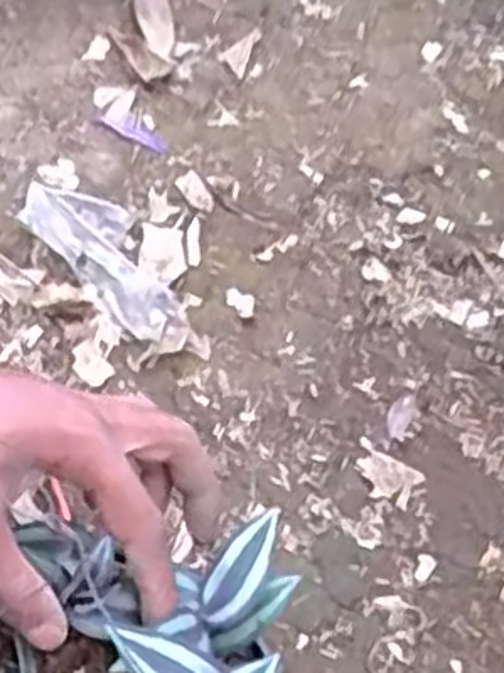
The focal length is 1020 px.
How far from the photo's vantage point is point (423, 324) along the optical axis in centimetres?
63.0

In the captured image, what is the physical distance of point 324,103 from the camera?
72.7cm

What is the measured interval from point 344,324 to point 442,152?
0.496 feet

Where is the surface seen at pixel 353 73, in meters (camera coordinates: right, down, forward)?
(0.070, -0.185, 0.741)

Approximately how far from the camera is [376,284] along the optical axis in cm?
64.3

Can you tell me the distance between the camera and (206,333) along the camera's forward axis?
616 mm

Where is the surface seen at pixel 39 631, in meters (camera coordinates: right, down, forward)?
(-0.081, 0.113, 0.381)

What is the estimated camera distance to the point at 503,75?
740mm

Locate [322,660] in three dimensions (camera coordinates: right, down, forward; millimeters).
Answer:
(35, 162, 515)

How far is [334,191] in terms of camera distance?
0.685 meters

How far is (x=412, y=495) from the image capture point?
56.9 cm

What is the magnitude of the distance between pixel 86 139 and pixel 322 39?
0.625 ft

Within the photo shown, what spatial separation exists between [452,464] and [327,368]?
8.9cm

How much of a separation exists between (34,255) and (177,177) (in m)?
0.115

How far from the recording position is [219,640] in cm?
41.5

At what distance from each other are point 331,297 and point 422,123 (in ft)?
0.510

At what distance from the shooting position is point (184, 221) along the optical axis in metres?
0.666

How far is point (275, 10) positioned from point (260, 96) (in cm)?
8.8
